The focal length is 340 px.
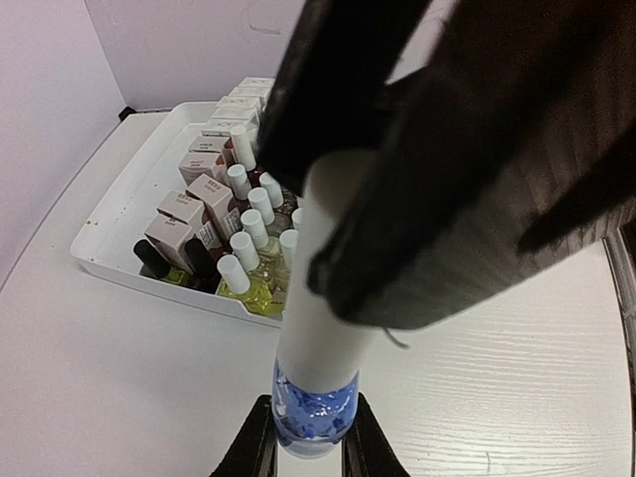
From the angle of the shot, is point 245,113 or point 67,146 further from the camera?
point 67,146

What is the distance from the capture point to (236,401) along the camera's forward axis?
0.232 metres

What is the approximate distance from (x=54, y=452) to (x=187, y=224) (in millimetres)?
252

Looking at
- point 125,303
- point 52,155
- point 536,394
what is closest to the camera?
point 536,394

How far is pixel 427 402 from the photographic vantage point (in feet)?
0.713

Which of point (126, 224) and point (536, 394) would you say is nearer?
point (536, 394)

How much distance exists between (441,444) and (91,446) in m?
0.281

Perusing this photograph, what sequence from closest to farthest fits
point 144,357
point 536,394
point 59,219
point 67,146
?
1. point 536,394
2. point 144,357
3. point 59,219
4. point 67,146

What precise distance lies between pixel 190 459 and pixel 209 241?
0.182m

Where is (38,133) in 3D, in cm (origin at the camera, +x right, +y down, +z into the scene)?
(-39.6, -14.5, 37.2)

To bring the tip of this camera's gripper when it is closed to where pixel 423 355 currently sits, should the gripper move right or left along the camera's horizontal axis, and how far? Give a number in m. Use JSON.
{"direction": "right", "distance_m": 0.089}

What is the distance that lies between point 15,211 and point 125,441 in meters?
0.361

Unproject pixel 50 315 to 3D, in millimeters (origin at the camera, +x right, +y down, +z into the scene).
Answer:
(-282, 91, 288)

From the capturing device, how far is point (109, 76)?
1.605 feet

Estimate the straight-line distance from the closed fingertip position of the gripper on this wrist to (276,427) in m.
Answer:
0.021

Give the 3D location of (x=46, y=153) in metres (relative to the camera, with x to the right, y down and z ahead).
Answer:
(-0.394, -0.119, 0.394)

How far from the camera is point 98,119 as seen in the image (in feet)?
1.611

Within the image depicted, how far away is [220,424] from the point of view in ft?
0.725

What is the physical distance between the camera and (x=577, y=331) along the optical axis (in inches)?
8.95

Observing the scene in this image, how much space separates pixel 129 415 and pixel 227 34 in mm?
468

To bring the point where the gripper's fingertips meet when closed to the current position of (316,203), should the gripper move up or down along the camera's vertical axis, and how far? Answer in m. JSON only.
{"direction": "up", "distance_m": 0.056}

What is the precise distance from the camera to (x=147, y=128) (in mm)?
476

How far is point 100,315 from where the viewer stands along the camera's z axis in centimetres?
28.5

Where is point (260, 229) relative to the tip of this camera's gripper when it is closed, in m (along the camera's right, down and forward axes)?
(-0.036, -0.055, 0.160)

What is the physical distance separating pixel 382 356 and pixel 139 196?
0.326 metres

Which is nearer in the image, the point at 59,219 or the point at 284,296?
the point at 284,296

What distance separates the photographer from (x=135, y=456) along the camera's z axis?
0.204 metres
